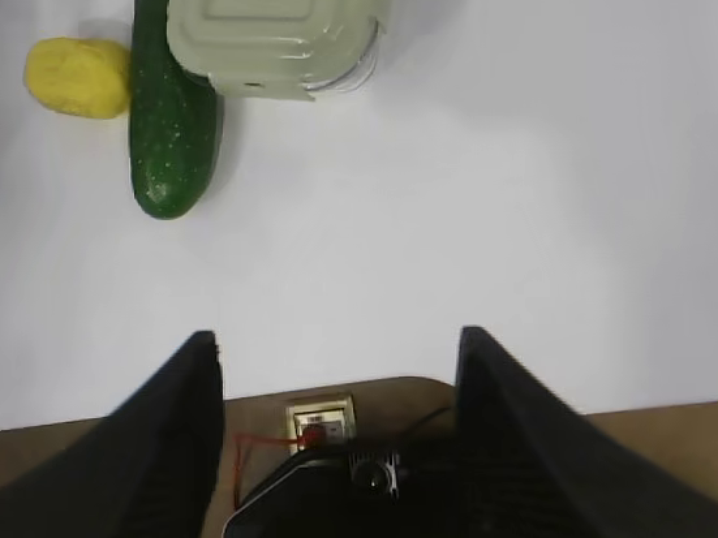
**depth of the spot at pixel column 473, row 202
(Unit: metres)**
0.297

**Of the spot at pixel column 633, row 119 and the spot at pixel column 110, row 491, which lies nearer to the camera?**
spot at pixel column 110, row 491

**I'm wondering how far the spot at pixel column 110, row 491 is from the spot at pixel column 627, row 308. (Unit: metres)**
0.246

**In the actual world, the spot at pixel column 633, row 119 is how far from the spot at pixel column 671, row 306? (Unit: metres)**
0.081

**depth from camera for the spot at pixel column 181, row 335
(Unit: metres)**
0.343

